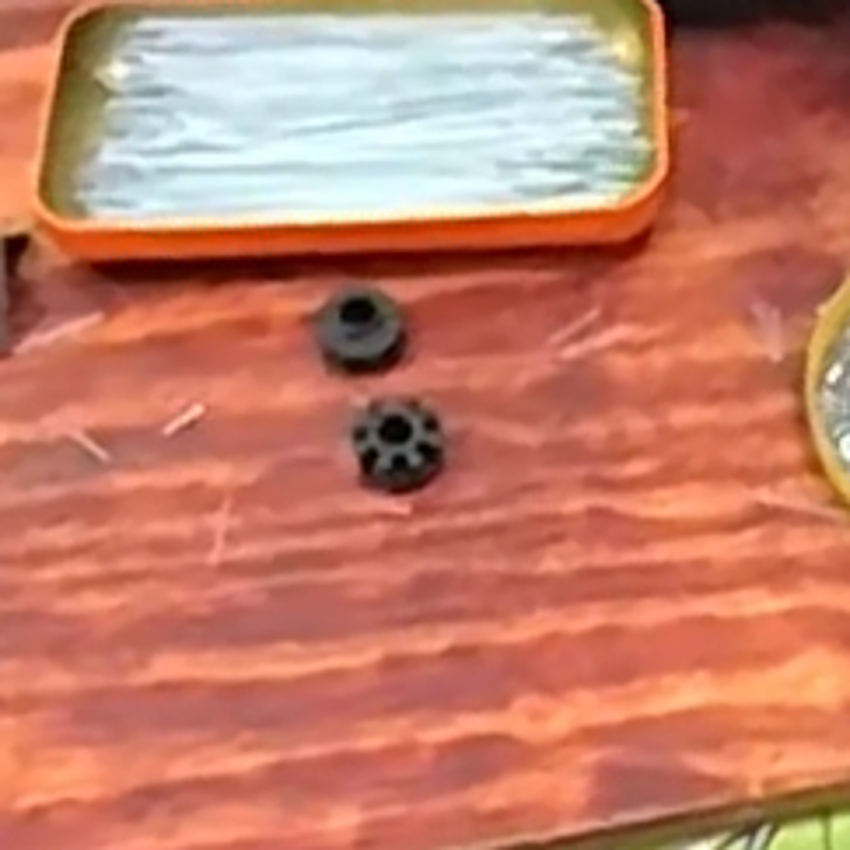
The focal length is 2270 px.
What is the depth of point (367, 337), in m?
0.499
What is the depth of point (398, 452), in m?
0.477
